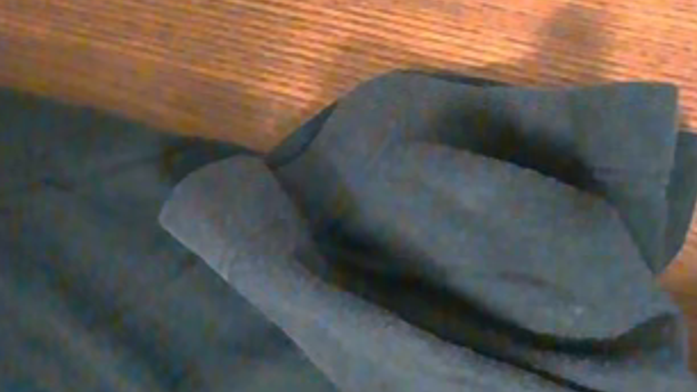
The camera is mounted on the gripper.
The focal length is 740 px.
I want to know how far point (94, 354) is from the camera.
=> The camera is 0.213 meters from point (94, 354).
what is distance of point (153, 85) to the camera
=> About 0.221 meters from the camera.
For point (53, 188) and point (561, 258), whose distance to the camera is larger?
=> Point (53, 188), it's more distant.
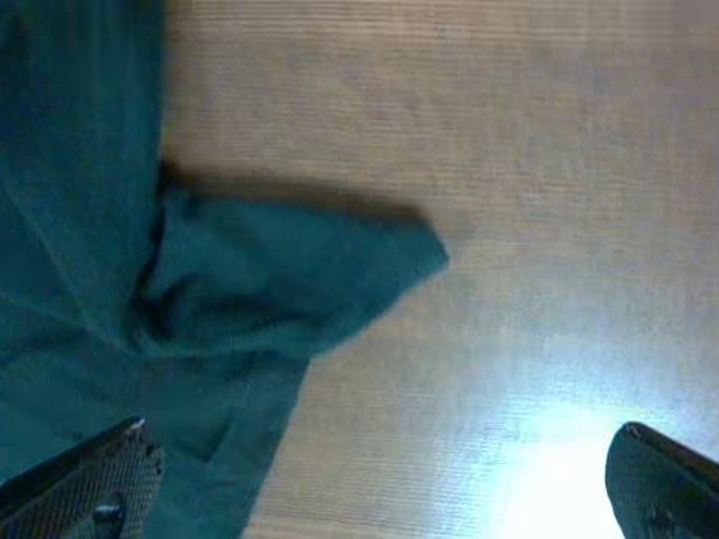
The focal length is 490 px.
I want to know how far point (694, 466) is from the camera.
=> The camera is 0.070 meters from point (694, 466).
what is distance of point (456, 273) to the camera
=> About 0.229 meters from the camera.
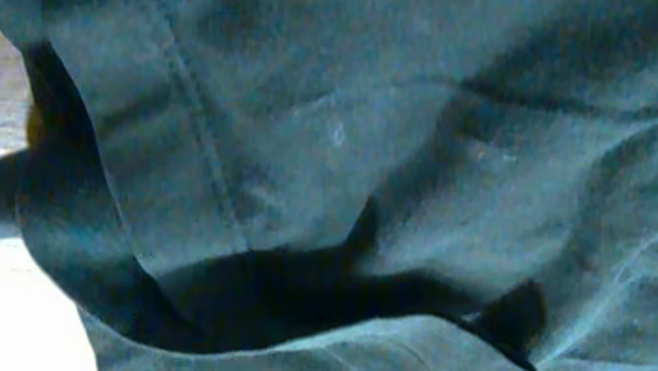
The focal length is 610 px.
I want to know how far point (551, 219) is from the camera.
=> The camera is 0.142 meters from point (551, 219).
what is distance of point (487, 296) to the camera
=> About 0.161 meters from the camera.
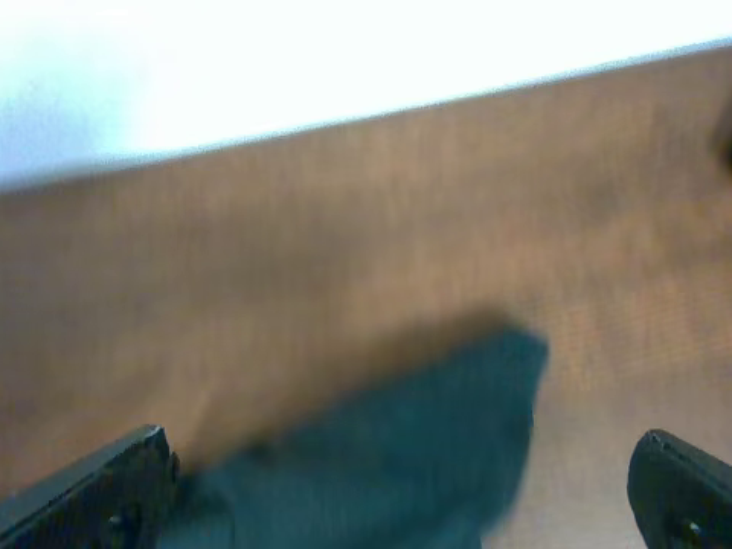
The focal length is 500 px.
I want to know how far point (395, 61) is from the camera.
=> The camera is 0.219 meters from point (395, 61).
what is distance of point (536, 95) to the camera
=> About 0.235 meters from the camera.
